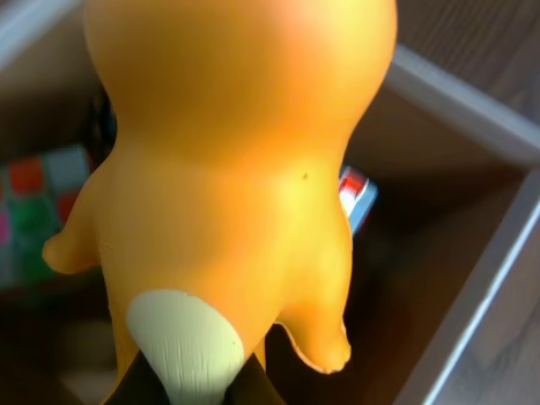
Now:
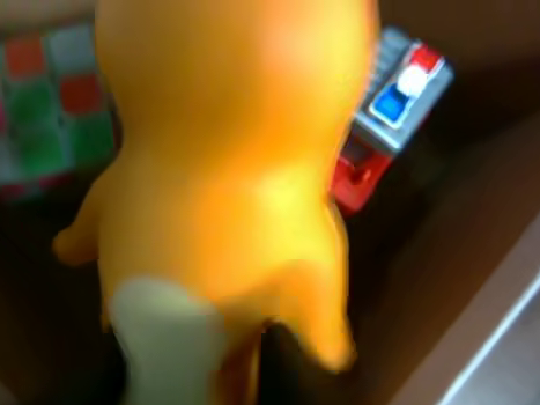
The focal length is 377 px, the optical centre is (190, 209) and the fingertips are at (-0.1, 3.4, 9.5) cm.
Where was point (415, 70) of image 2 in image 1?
[347, 191]
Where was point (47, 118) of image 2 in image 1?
[46, 229]
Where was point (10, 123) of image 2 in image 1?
[13, 235]
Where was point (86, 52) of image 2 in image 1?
[79, 172]
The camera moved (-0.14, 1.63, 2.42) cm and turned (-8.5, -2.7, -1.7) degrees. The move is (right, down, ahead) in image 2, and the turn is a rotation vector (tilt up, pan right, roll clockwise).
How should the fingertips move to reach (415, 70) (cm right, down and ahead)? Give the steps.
In image 1: (347, 191)
Lens distortion: small
Without the rotation = (347, 191) rotated by (8.5, 2.7, 1.7) degrees = (373, 138)
Shift in y = 138 - 70 = 68 px
Pixels from centre = 138 - 209 = -71 px
Depth = (focal length * move down - pixels from centre * move ahead) / shift = (377 * 1.63 - (-71) * 2.42) / 68 = (614.51 - (-171.82)) / 68 = 786.33 / 68 = 11.6 cm
Right of the camera = (x - centre x) * depth / focal length = (415 - 190) * 11.6 / 377 = 6.9 cm
Down from the camera = (y - centre y) * depth / focal length = (70 - 209) * 11.6 / 377 = -4.3 cm
Offset = (right, down, depth) - fingertips = (6.9, -4.3, 11.6) - (-0.1, 3.4, 9.5) = (7.0, -7.7, 2.1) cm
Between the fingers? no
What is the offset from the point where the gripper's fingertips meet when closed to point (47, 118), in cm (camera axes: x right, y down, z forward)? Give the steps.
In image 1: (46, 229)
Lens distortion: small
Without the rotation = (46, 229) rotated by (8.5, 2.7, 1.7) degrees = (66, 169)
Shift in y = 169 - 118 = 51 px
Pixels from centre = 169 - 209 = -40 px
Depth = (focal length * move down - pixels from centre * move ahead) / shift = (377 * 1.63 - (-40) * 2.42) / 51 = (614.51 - (-96.8)) / 51 = 711.31 / 51 = 13.9 cm
Right of the camera = (x - centre x) * depth / focal length = (47 - 190) * 13.9 / 377 = -5.3 cm
Down from the camera = (y - centre y) * depth / focal length = (118 - 209) * 13.9 / 377 = -3.4 cm
Offset = (right, down, depth) - fingertips = (-5.3, -3.4, 13.9) - (-0.1, 3.4, 9.5) = (-5.2, -6.8, 4.4) cm
Between the fingers? no
